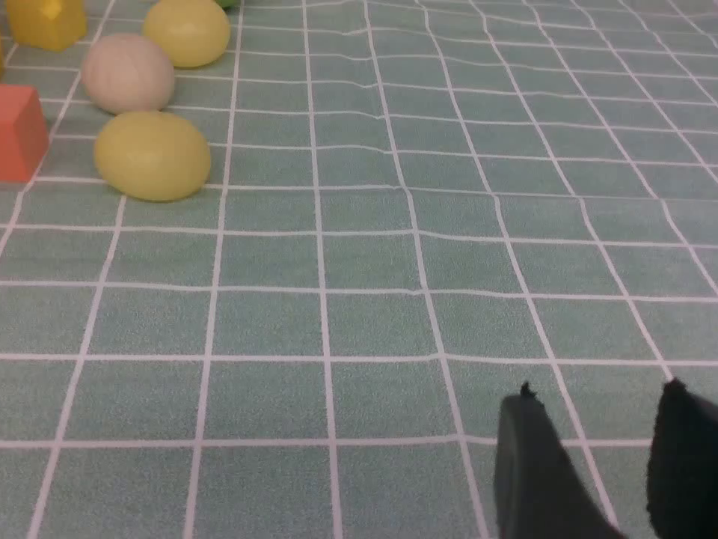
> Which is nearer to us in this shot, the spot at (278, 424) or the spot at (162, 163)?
the spot at (278, 424)
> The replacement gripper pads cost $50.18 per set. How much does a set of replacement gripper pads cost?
A set of replacement gripper pads costs $50.18.
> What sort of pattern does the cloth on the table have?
A grid of pale lines
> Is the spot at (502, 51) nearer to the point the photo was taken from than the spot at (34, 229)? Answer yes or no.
no
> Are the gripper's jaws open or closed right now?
The gripper is open, with a gap between its two dark fingers.
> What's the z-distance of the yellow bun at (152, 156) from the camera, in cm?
roughly 32.2 cm
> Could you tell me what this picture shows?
Two dark gripper fingers reach over a green cloth with a pale grid, with rounded yellow and pinkish-beige objects and red and yellow blocky ones at the upper left.
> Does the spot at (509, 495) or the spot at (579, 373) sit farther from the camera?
the spot at (579, 373)
